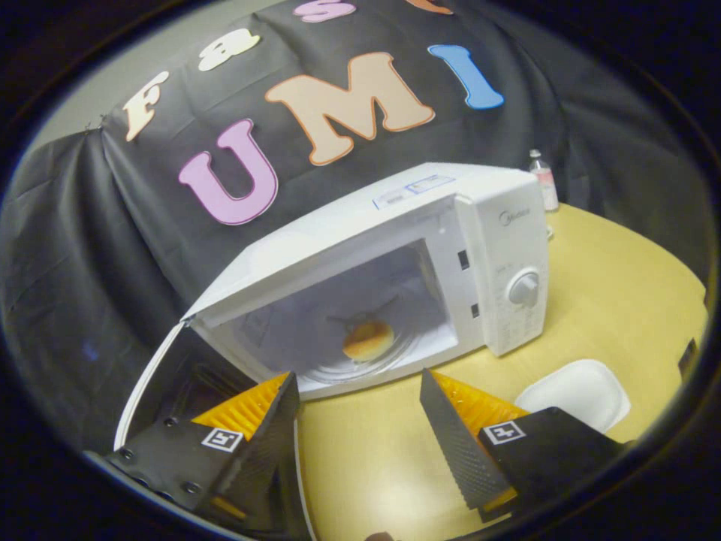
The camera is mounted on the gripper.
Say the depth of the bottle at pixel (x=542, y=178). [cm]

About 42.7 cm from the camera.

Between the spot at pixel (x=467, y=141) and the spot at pixel (x=408, y=367), which is further from where the shot was taken?

That would be the spot at pixel (x=467, y=141).

How much distance separates the camera from the bun at pixel (x=367, y=340)? [cm]

Approximately 33.9 cm.

What is the distance between the camera and the spot at pixel (x=284, y=285)? [cm]

22.2 cm from the camera.

Between the spot at pixel (x=386, y=125) and the spot at pixel (x=151, y=265), which is at greater depth?

The spot at pixel (x=151, y=265) is more distant.

Report the depth value at the spot at pixel (x=336, y=232). [cm]

23.1 cm or so.

what is distance between the bottle at pixel (x=542, y=178) and the bun at pixel (x=367, y=340)
[cm]

About 59.4 cm, straight-line.

From the camera's point of view, is the spot at pixel (x=331, y=107) more than 100 cm away? Reply YES or NO.

NO.

